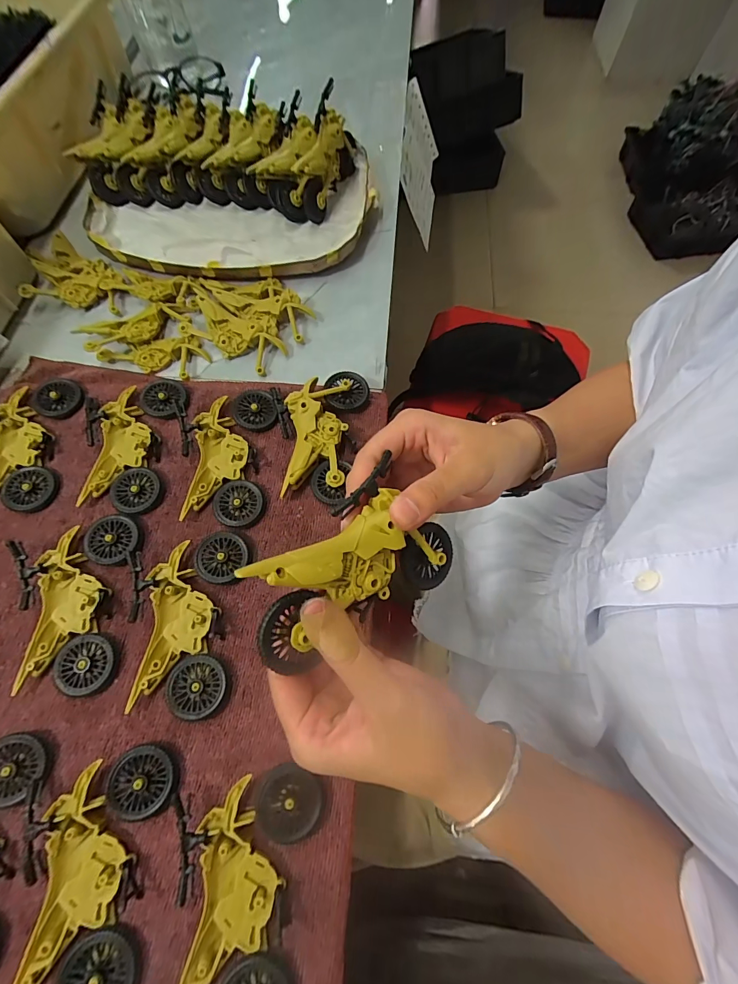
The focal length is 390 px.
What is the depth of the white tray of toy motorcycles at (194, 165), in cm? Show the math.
Edge pixels: (69, 155), (365, 155)
True size: about 31.5 cm
Size in pixels = 365 - 69 = 296 px
Distance from the camera = focal length * true size / size in pixels = 390 * 31.5 / 296 = 41.5 cm
